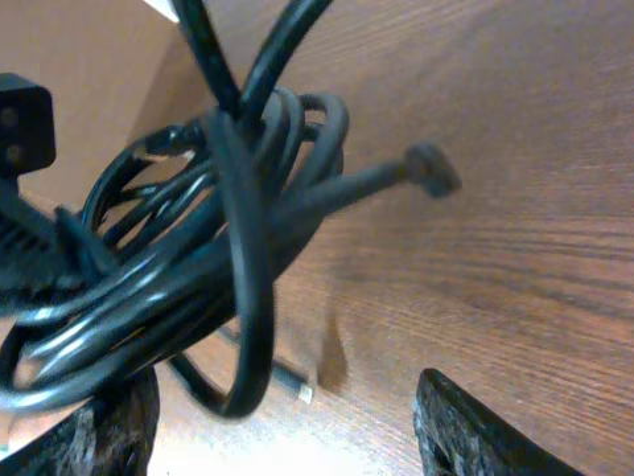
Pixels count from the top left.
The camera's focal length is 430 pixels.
Compute the norm of the vector from the spot at 278,299 to the spot at 498,44. Report lengths in centimeters. Reply in plain English.
Answer:
20.6 cm
Compute the norm of the vector from the spot at 439,274 to the spot at 431,406. Report lengths in centimeters. Reply in plain English.
Answer:
13.7 cm
Compute the norm of the vector from the spot at 390,41 to the spot at 184,327. Report lengths in centimeters. Reply in plain English.
Answer:
29.4 cm
Of the spot at 184,327 and the spot at 390,41, which sits deeper in the scene? Reply in plain English.
Answer:
The spot at 390,41 lies farther out.
Can you tell how far the spot at 439,274 is from the camera (centimeters)? Reply in plain English.
Answer:
I'd say 21.7 cm.
Find the distance between the spot at 431,406 and the camera. Report lengths in centimeters. Reply in plain English.
Answer:
It's about 8.6 cm away.
How far away from the viewer does the spot at 498,44 sit (centimeters)? Reply in plain English.
Answer:
I'd say 24.3 cm.
how far away is the spot at 402,267 from the camera in this shot
Report lengths in centimeters. Reply in plain English.
Answer:
Depth: 23.5 cm.
